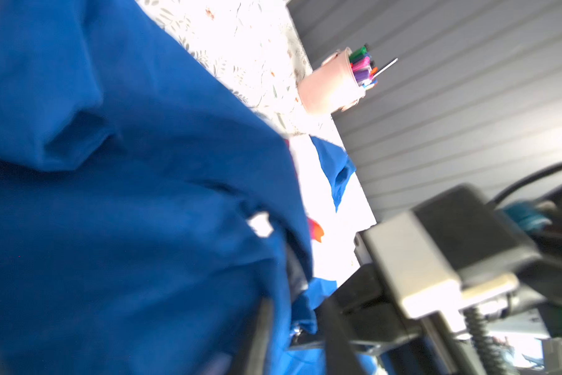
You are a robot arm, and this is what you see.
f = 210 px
the blue fabric at (338, 167) approach-axis distance ahead of gripper (inches) = 13
L/R offset from the fingertips to the blue fabric at (338, 167) (inches) = right by 4
